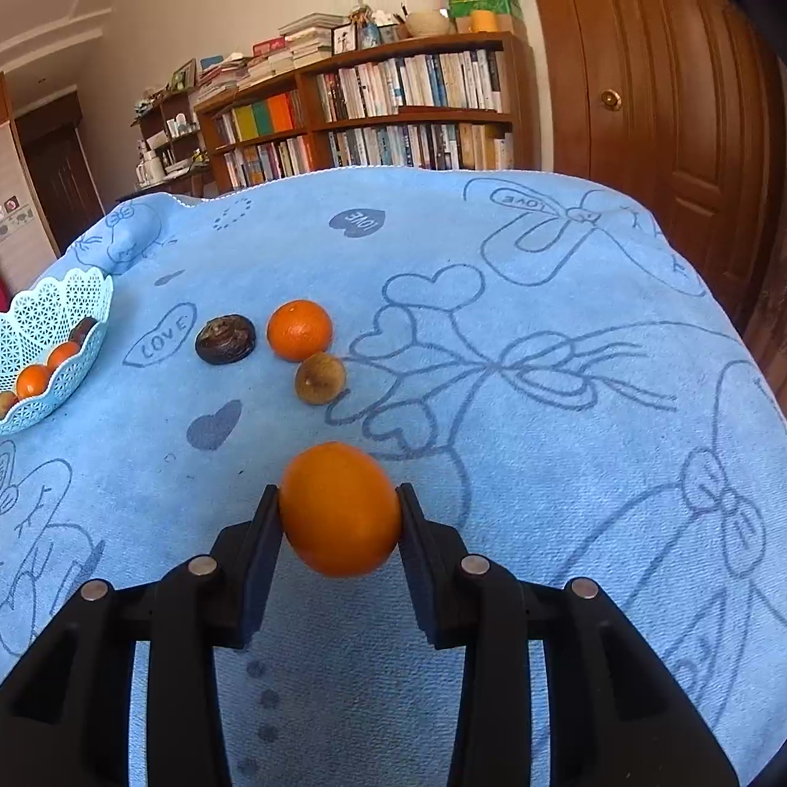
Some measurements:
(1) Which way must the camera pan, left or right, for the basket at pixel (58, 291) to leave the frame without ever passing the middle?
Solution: Right.
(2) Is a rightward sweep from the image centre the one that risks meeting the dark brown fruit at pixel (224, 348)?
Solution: No.
